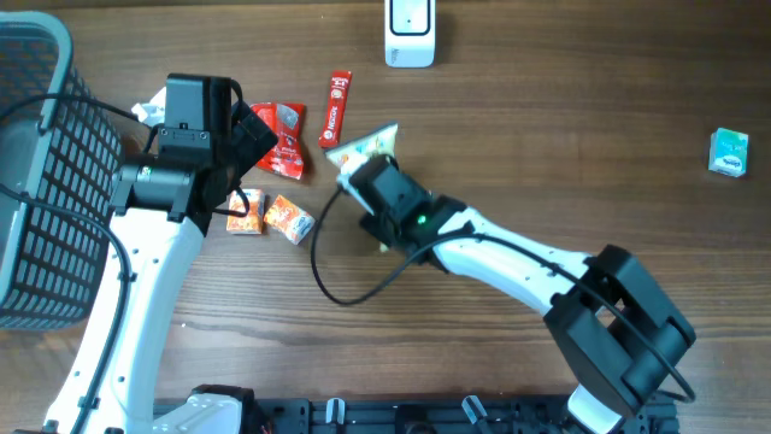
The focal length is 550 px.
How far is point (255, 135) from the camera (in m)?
0.665
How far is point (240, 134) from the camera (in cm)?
64.3
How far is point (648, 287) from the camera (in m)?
0.458
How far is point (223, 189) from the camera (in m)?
0.519
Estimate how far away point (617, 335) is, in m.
0.475
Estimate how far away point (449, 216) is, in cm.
61.4
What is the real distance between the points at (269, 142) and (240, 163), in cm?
4.7
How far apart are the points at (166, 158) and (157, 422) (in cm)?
26.7
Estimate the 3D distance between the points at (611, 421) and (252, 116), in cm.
53.8
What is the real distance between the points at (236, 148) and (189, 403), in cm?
30.1
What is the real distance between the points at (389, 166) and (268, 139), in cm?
15.2
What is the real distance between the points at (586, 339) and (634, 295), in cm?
5.7
